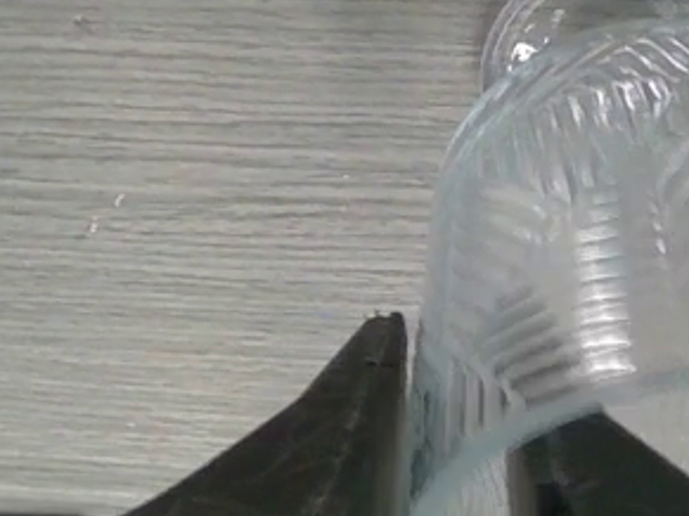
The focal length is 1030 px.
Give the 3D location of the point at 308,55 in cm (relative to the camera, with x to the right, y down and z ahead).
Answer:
(-0.6, -4.0, 20.4)

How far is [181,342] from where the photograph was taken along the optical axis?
25.3 cm

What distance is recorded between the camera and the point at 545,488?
9.0cm

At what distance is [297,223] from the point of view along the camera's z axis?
228mm

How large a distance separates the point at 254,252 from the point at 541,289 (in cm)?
13.4

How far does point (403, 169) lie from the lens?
0.707 feet

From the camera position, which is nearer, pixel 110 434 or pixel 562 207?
pixel 562 207

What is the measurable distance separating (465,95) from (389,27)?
20 mm

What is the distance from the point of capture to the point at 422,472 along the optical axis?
108mm

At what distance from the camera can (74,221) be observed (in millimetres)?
237

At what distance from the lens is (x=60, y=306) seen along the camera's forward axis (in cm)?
25.2

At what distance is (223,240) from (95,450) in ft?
0.264

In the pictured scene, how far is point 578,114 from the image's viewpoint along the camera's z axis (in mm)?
124

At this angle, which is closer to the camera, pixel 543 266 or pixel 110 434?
pixel 543 266

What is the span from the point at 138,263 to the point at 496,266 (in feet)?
0.466

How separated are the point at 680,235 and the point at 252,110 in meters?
0.125

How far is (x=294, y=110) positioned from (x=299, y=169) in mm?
14

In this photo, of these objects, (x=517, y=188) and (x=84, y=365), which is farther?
(x=84, y=365)

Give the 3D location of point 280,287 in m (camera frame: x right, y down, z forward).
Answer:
(-0.014, 0.007, 0.239)

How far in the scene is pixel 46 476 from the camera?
28.8 centimetres

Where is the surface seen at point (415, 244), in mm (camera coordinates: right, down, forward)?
(16, -3, 226)
